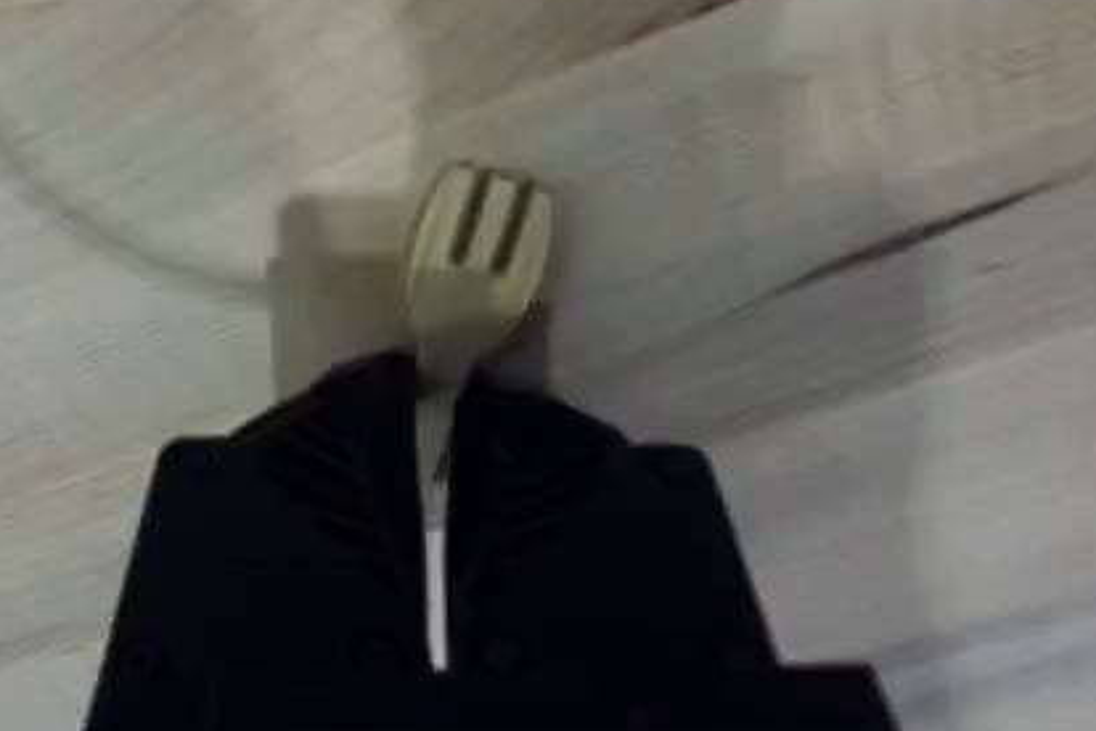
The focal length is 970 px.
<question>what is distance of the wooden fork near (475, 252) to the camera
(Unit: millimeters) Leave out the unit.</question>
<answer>188</answer>
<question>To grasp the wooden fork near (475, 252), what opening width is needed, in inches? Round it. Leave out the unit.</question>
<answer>1</answer>
